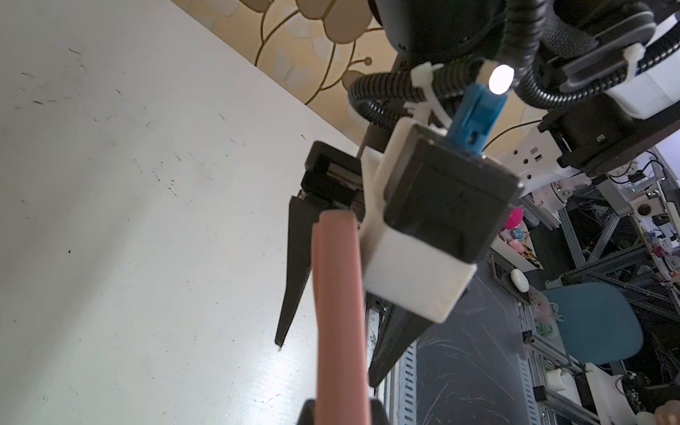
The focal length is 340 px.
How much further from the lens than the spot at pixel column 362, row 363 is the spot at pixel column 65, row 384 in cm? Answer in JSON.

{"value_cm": 22.5}

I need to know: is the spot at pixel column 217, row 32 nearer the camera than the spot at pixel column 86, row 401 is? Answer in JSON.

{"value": false}

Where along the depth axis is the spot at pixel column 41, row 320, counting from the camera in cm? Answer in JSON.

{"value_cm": 31.1}

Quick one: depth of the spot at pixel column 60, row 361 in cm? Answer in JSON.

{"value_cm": 30.5}

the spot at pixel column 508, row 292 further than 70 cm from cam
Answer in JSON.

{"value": true}

